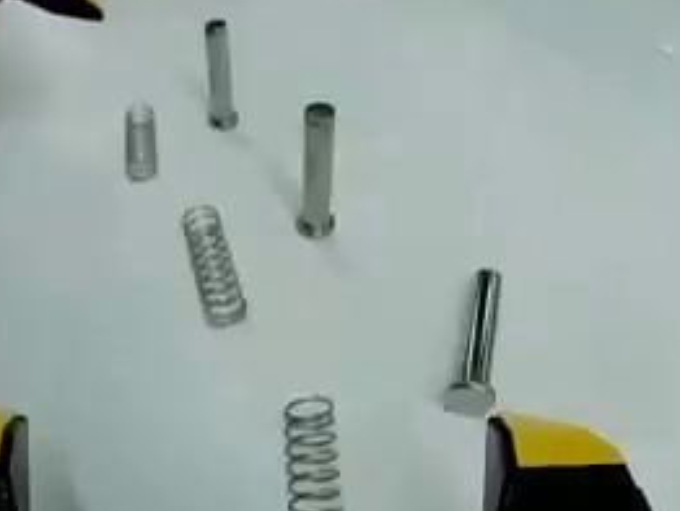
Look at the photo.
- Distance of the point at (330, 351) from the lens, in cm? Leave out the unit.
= 19.5
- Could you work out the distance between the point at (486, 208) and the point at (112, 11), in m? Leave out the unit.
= 0.360
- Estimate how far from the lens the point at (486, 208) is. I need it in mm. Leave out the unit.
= 254
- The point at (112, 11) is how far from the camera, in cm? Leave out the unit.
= 41.2
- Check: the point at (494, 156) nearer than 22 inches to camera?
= Yes.
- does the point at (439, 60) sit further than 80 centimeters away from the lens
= No.
